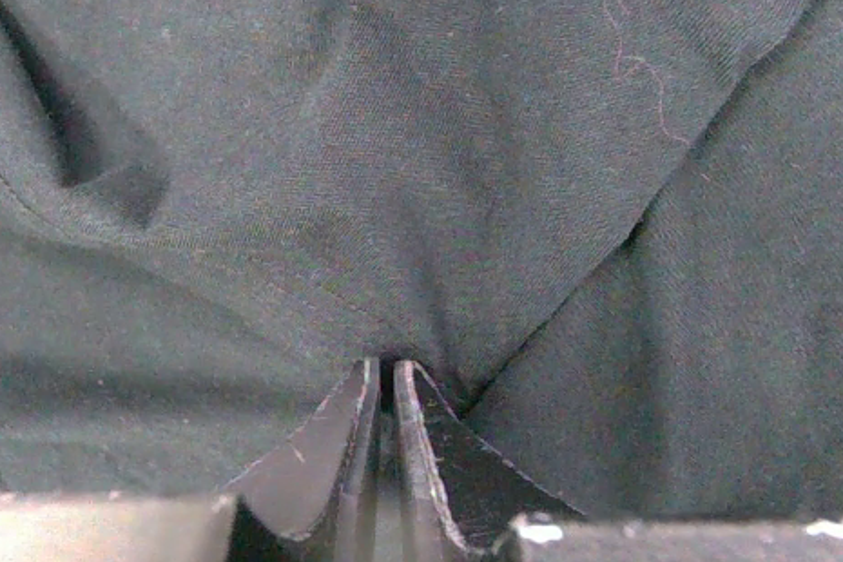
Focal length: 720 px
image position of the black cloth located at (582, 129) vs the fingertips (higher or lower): Higher
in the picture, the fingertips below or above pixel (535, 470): Above
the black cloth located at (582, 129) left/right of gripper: Right
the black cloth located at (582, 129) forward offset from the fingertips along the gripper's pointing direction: 0.017 meters
